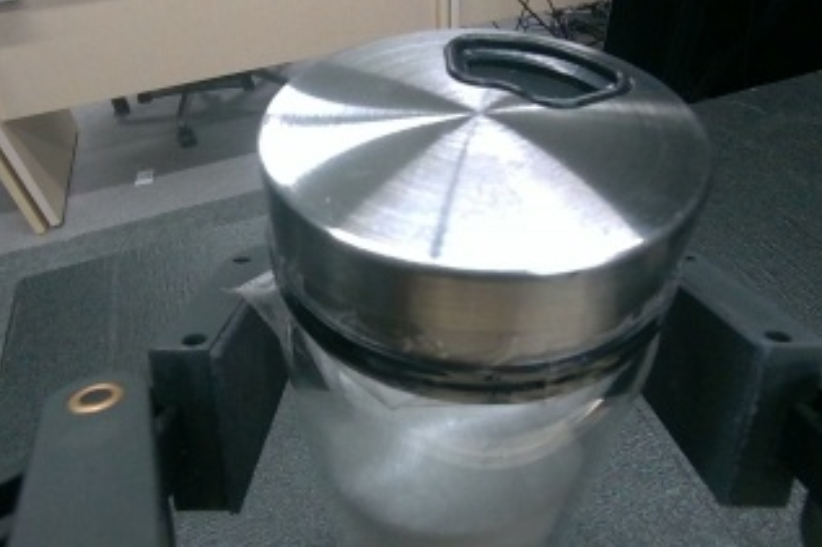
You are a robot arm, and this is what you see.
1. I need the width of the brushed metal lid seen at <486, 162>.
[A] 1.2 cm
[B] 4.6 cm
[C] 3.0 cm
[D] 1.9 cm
[B] 4.6 cm
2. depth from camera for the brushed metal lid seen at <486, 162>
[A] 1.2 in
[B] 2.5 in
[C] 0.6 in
[B] 2.5 in
